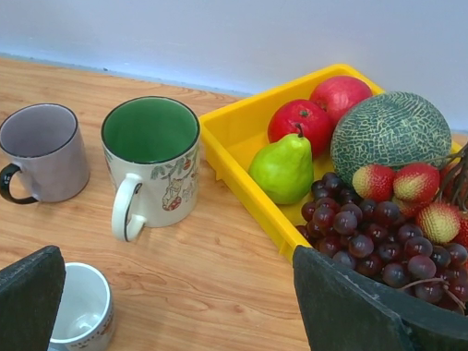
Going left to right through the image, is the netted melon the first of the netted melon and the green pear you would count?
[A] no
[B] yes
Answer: [A] no
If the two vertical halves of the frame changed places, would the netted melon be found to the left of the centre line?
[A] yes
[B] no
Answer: [A] yes
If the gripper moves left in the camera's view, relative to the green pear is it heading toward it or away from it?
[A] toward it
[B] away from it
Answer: [B] away from it
